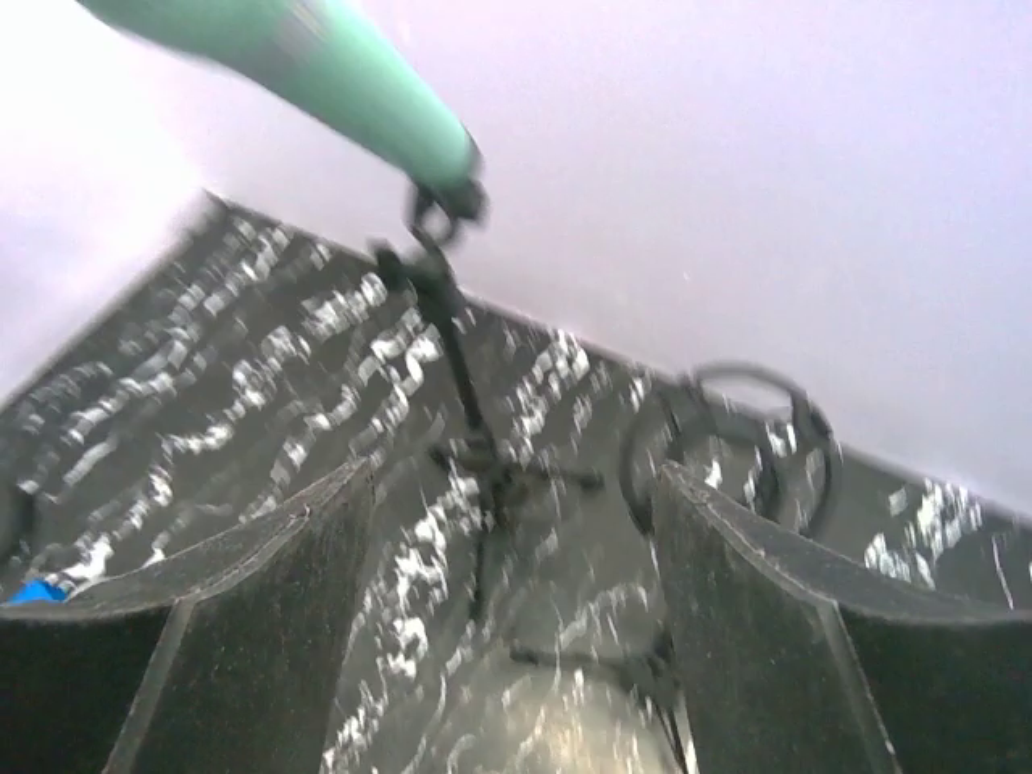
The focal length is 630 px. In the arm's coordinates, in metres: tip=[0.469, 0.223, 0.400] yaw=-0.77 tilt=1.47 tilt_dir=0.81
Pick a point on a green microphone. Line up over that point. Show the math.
Green microphone: at (313, 52)
Going straight down, the gripper lands at: (562, 715)
Error right in the picture ~ -0.046 m
Error up in the picture ~ 0.096 m
Picture right, in the arm's axes = (cos(yaw), sin(yaw)) = (cos(-0.77), sin(-0.77)) = (0.718, -0.696)
Picture up, in the arm's axes = (-sin(yaw), cos(yaw)) = (0.696, 0.718)
Move = error right * picture right + error up * picture up = -0.046 * (0.718, -0.696) + 0.096 * (0.696, 0.718) = (0.034, 0.101) m
New position = tip + move = (0.469, 0.223) + (0.034, 0.101) = (0.503, 0.324) m
Length of the move = sqrt(0.034**2 + 0.101**2) = 0.107 m
Lined up already (within 0.02 m)? 0.107 >= 0.02, so no
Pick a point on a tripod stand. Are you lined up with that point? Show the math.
Tripod stand: at (503, 476)
Going straight down, the gripper lands at: (562, 715)
Error right in the picture ~ -0.044 m
Error up in the picture ~ 0.195 m
Picture right, in the arm's axes = (cos(yaw), sin(yaw)) = (cos(-0.77), sin(-0.77)) = (0.718, -0.696)
Picture up, in the arm's axes = (-sin(yaw), cos(yaw)) = (0.696, 0.718)
Move = error right * picture right + error up * picture up = -0.044 * (0.718, -0.696) + 0.195 * (0.696, 0.718) = (0.104, 0.171) m
New position = tip + move = (0.469, 0.223) + (0.104, 0.171) = (0.573, 0.394) m
Length of the move = sqrt(0.104**2 + 0.171**2) = 0.200 m
Lined up (within 0.02 m)? 0.200 >= 0.02, so no
